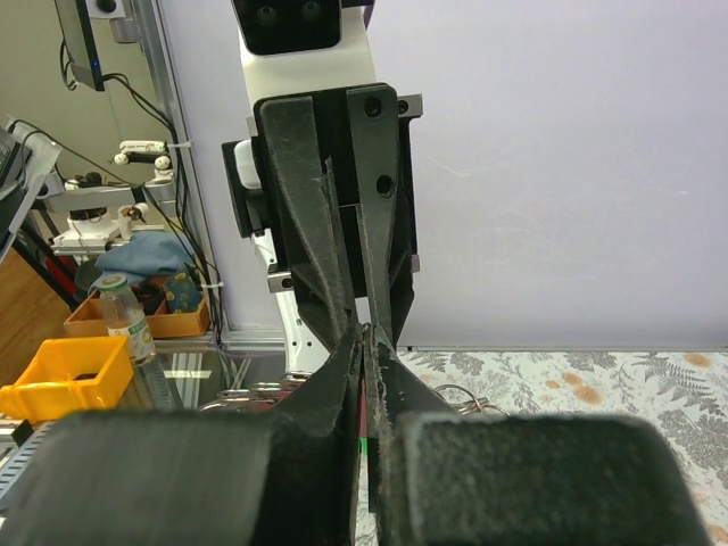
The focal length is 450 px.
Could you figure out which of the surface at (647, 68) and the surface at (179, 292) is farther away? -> surface at (179, 292)
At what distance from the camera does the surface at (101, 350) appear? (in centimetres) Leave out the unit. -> 75.6
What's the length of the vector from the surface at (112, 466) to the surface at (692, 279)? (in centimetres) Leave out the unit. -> 98.1
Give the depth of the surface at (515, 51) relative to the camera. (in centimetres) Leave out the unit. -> 64.9
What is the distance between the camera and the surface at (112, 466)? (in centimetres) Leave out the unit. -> 3.2
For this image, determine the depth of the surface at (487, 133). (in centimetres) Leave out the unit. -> 70.5
